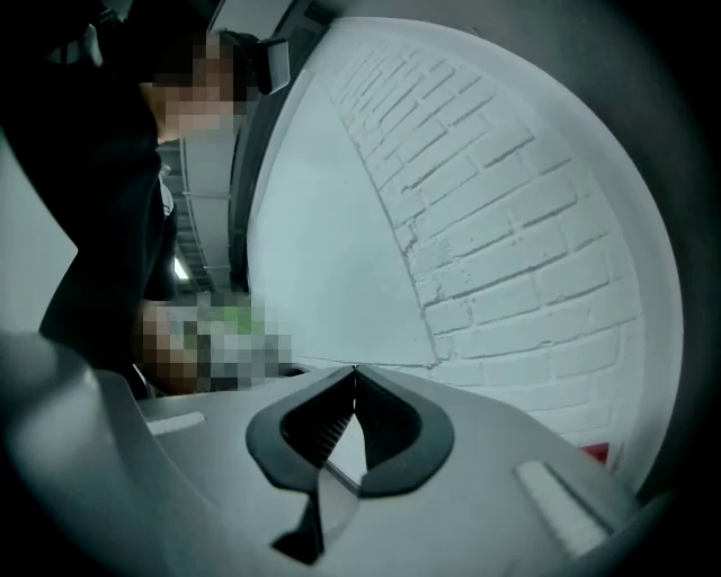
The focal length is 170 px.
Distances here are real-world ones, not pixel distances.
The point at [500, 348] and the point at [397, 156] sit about 48 centimetres from each other.
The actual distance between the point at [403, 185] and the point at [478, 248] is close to 22 centimetres.
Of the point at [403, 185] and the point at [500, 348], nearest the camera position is the point at [500, 348].
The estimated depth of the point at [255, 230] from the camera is 180 centimetres.
